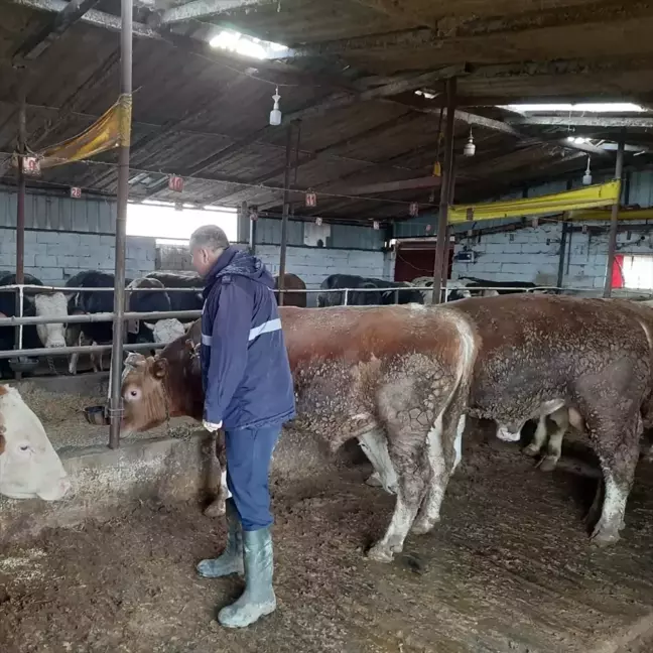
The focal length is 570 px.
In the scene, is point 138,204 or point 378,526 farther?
point 138,204

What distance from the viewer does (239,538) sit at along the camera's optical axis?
10.1ft

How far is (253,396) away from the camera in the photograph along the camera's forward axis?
2600 millimetres

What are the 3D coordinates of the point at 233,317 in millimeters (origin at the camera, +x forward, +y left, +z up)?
(2475, 406, 37)

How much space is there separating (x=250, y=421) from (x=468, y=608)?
149 centimetres

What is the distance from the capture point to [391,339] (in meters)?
3.47

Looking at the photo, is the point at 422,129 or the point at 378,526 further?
the point at 422,129

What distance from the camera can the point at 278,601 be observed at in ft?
9.40

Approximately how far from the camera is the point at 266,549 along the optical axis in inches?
107

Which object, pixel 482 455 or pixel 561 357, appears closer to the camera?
pixel 561 357

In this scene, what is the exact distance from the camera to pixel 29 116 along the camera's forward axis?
9188mm

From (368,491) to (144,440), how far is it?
1707 millimetres

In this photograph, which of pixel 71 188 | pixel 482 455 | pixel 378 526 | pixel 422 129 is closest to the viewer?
pixel 378 526

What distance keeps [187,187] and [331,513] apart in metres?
12.0

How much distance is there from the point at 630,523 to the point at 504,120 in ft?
26.2

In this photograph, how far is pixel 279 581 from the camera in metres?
3.04

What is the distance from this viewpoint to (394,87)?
7152 mm

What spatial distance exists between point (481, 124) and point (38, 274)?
36.0 ft

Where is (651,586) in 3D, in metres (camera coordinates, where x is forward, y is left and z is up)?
(3.16, -1.81, -1.45)

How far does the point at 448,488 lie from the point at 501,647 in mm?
1898

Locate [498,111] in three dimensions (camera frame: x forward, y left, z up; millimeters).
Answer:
(9625, -2914, 3649)

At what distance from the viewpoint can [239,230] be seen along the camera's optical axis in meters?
17.1

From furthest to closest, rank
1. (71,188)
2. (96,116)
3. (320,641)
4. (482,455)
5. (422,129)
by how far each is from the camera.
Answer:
(71,188)
(422,129)
(96,116)
(482,455)
(320,641)
